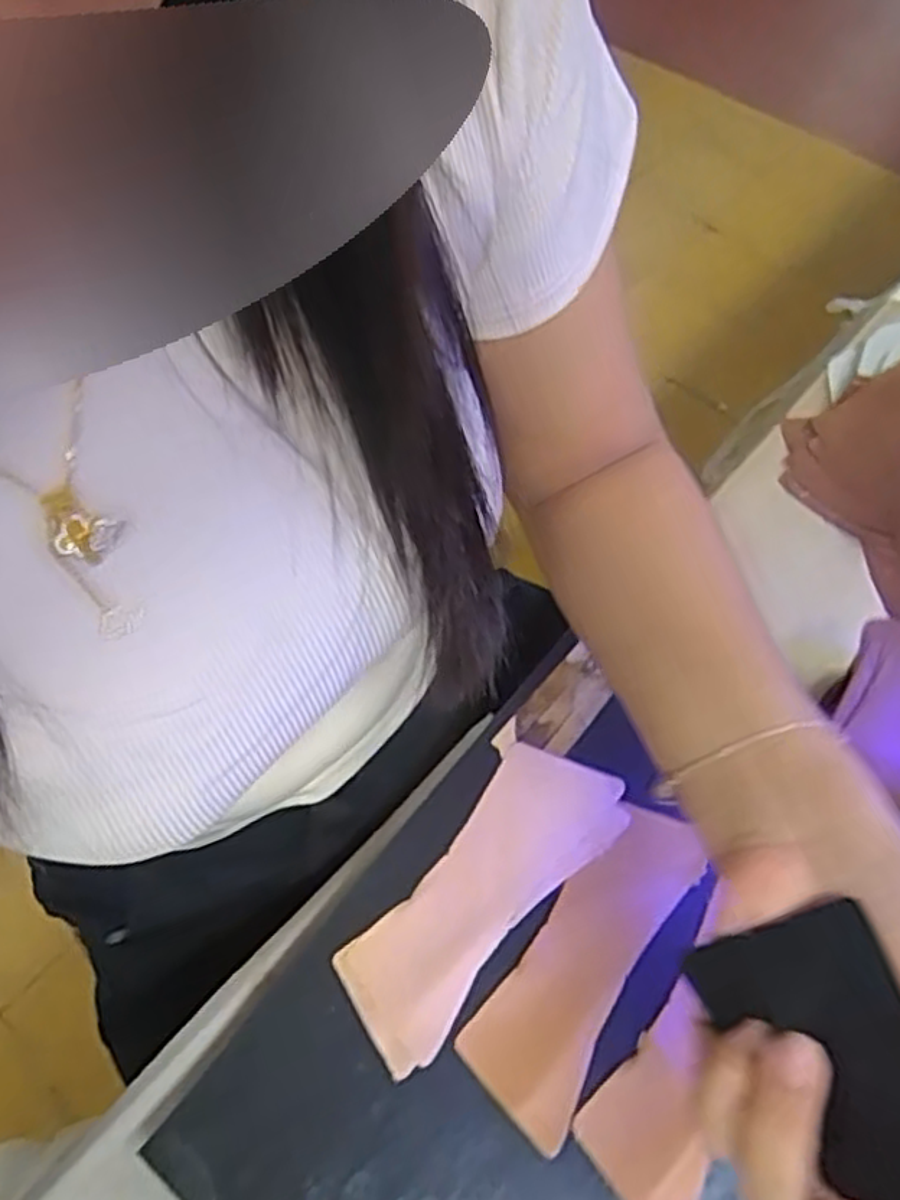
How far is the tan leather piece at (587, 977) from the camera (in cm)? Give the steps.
Edges: (653, 811), (501, 1108)
True span ≈ 14.6 cm
Span in pixels = √((653 - 501)² + (1108 - 811)²) = 334 px
Focal length ≈ 860 px
Distance = focal length · true span / span in pixels = 860 · 14.6 / 334 = 37.6 cm
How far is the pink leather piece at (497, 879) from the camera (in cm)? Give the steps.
Edges: (620, 779), (384, 1062)
True span ≈ 16.7 cm
Span in pixels = √((620 - 384)² + (1062 - 779)²) = 368 px
Distance = focal length · true span / span in pixels = 860 · 16.7 / 368 = 39.0 cm
